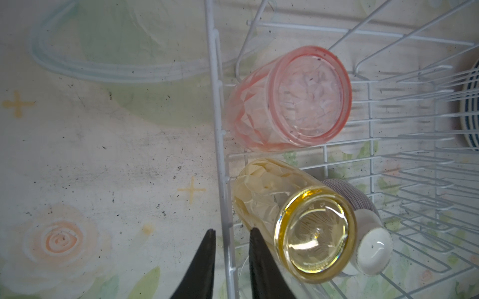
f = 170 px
[request] How far away does the pink tumbler sit from the point where this was shot? Answer in centimeters. No need to be exact. Return JSON.
[reply] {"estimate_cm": 11}
[request] Gripper needs to face the pink tumbler. What's the shift across and up/down? Answer in centimeters. No need to be exact. Return JSON. Count right and up as positive.
[reply] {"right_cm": 4, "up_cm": 6}
[request] Which side would I find the dish rack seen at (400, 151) on relative to my fingers, left or right? Return JSON.
[reply] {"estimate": "right"}
[request] Looking down the gripper's axis, how far ahead of the tips is the dish rack? Answer in centimeters. No need to be exact. Return JSON.
[reply] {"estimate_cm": 19}
